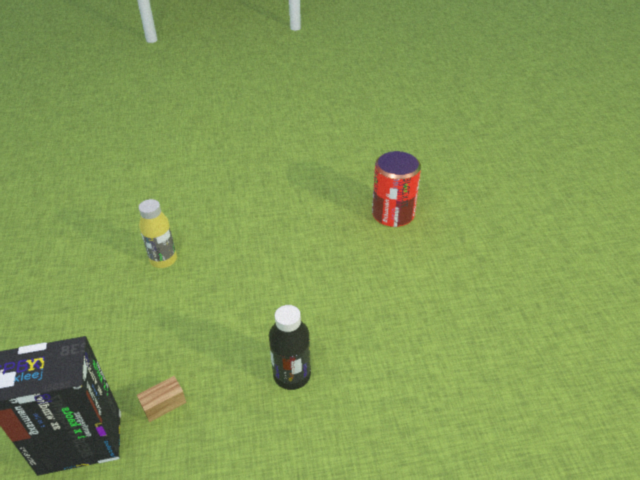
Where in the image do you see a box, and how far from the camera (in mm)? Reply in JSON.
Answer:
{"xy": [58, 406], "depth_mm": 614}

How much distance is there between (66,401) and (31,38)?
50.48 inches

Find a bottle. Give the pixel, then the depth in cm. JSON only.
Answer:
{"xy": [290, 349], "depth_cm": 71.6}

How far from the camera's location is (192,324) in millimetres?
856

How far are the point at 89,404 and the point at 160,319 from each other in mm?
247

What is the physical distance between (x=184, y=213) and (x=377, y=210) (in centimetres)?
33.7

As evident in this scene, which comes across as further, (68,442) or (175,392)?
(175,392)

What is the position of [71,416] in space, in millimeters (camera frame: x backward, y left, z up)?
(-631, 265, -188)

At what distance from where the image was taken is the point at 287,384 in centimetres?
76.6

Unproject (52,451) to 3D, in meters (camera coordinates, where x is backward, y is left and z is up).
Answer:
(-0.666, 0.302, -0.238)

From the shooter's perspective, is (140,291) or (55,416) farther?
(140,291)

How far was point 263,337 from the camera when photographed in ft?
2.749

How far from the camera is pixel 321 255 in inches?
37.68

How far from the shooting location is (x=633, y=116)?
4.110 feet

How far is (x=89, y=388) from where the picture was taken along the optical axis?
24.64 inches

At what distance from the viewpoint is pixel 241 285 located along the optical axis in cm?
91.1

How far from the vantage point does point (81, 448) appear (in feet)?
2.214

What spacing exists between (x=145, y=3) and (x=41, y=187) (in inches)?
24.51

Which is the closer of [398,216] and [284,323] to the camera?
[284,323]
